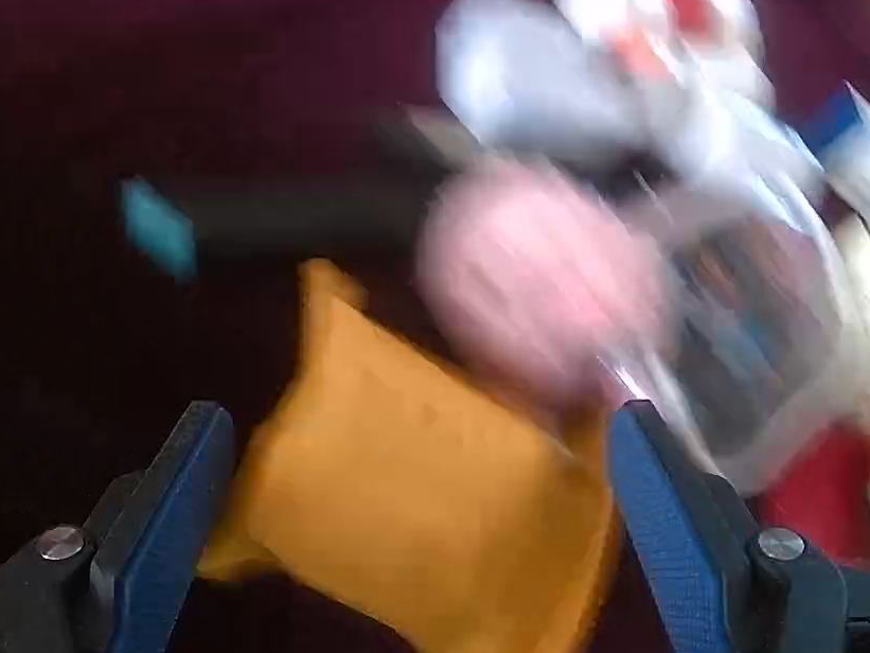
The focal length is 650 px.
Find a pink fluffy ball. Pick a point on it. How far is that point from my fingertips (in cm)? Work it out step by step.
Where the fingertips would meet: at (413, 415), depth ≈ 13.1 cm
Pink fluffy ball: at (532, 272), depth ≈ 13.0 cm
Forward = object depth − fingertip depth = 13.0 − 13.1 = -0.1 cm
Right of the fingertips ≈ 2.4 cm
Down from the fingertips ≈ -2.9 cm
Total distance = √(forward² + right² + down²) = √((-0.1)² + 2.4² + (-2.9)²) = 3.8 cm
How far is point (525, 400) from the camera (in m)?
0.131
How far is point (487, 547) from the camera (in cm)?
10.9
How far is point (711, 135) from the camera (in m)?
0.189
